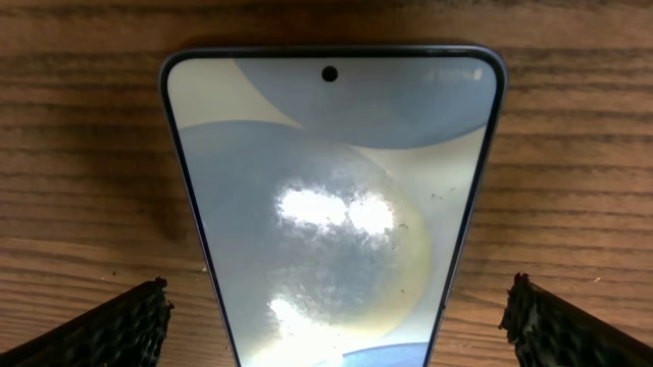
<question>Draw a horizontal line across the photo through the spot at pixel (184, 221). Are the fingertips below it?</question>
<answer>Yes.</answer>
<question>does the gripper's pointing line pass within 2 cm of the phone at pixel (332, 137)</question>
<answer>No.</answer>
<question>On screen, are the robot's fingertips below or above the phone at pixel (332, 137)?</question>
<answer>Below.</answer>
